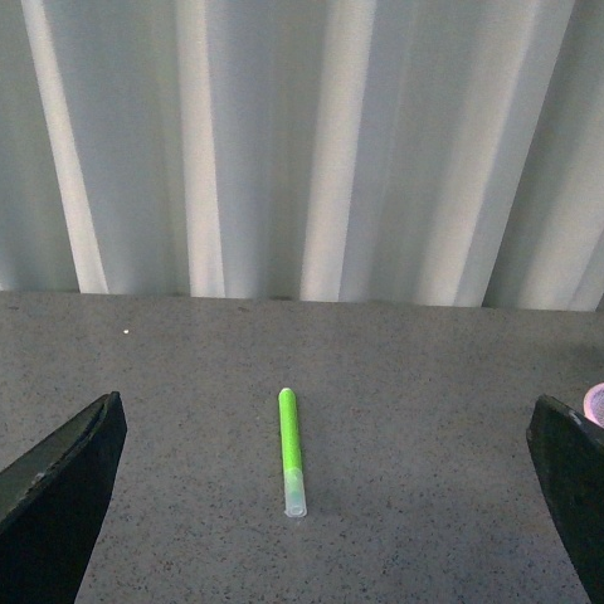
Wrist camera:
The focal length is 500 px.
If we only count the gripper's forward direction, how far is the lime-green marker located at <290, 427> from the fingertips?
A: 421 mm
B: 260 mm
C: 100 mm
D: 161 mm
B

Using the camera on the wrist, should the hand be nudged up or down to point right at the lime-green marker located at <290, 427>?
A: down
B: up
A

